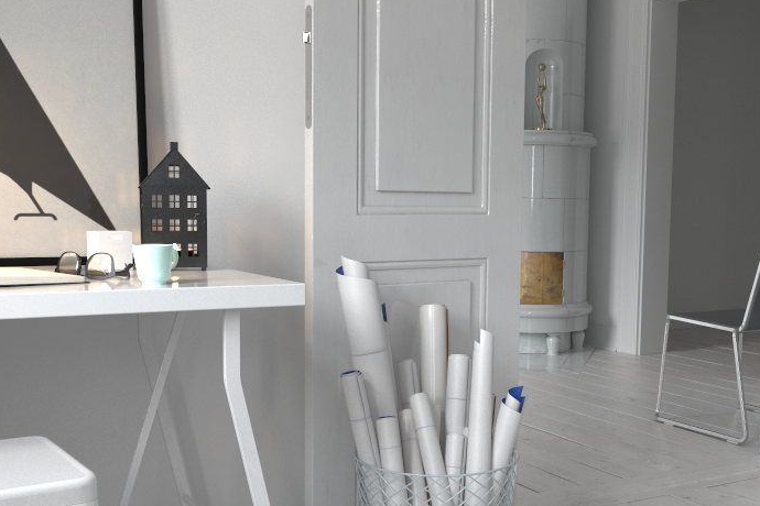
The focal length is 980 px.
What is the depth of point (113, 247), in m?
1.887
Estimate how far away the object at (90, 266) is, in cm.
170.3
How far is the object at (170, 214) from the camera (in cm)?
193.3
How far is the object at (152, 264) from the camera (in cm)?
159.6
